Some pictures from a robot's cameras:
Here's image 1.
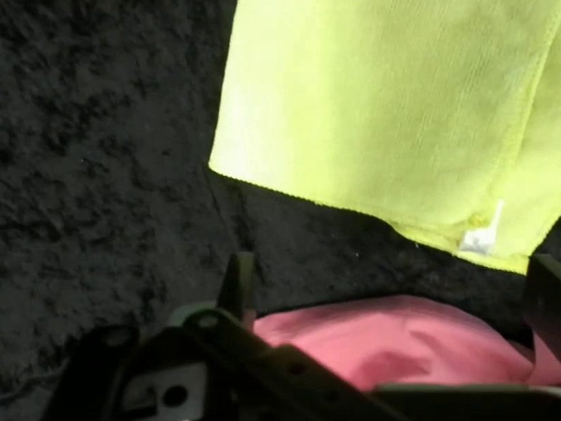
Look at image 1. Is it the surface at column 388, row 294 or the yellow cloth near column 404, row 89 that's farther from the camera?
the surface at column 388, row 294
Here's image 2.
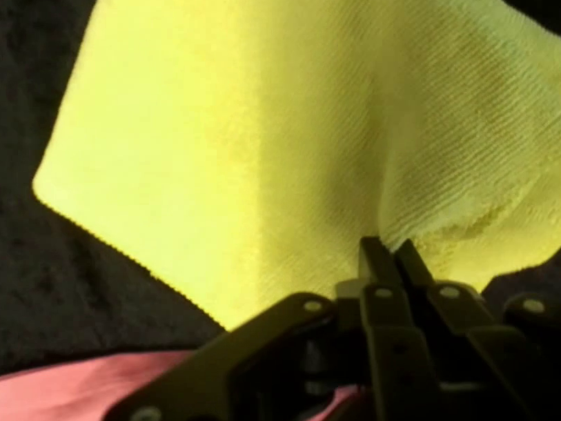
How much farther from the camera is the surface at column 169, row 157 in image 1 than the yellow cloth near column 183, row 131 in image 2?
10.5cm
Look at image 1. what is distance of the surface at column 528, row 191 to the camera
roughly 26.8cm
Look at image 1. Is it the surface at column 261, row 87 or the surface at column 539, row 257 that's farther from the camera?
the surface at column 261, row 87
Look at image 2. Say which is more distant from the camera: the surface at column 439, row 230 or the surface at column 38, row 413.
the surface at column 38, row 413
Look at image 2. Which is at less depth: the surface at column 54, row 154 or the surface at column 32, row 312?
the surface at column 54, row 154
